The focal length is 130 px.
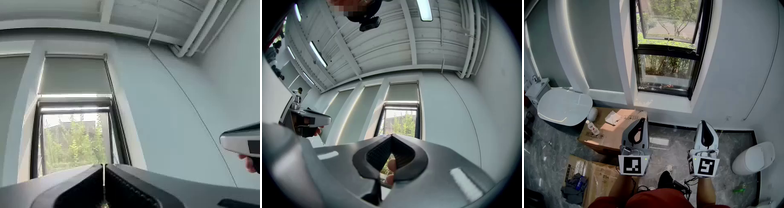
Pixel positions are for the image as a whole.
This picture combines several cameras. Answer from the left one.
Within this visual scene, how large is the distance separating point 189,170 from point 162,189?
40.11 inches

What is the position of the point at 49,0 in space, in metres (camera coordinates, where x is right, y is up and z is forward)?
(-0.848, 1.172, 1.019)

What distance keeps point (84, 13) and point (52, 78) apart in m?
0.89

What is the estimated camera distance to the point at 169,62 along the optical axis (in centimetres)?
171.4

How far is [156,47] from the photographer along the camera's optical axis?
6.118ft

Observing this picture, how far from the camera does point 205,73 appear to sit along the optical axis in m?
1.97

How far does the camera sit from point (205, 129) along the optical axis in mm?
1184

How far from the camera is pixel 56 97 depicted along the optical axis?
1087mm

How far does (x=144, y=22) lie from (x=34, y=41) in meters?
1.43

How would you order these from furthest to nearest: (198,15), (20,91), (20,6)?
(198,15) > (20,6) > (20,91)

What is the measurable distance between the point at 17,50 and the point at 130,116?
1.47 meters

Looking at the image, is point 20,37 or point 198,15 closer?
point 20,37

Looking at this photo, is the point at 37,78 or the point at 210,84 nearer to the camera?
the point at 37,78

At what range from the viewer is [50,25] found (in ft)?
3.70

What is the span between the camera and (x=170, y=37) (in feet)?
5.72

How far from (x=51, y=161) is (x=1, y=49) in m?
1.40

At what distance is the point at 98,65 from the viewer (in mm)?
1482

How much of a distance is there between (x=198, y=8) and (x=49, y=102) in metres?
2.37

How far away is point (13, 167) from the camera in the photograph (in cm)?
48.9

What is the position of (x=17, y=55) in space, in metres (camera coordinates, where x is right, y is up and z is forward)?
(-1.283, 0.568, 1.094)

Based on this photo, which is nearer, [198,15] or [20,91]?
[20,91]

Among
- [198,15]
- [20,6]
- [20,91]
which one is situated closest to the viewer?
[20,91]

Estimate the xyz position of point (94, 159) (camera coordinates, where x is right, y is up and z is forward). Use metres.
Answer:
(-0.347, -0.567, 1.203)
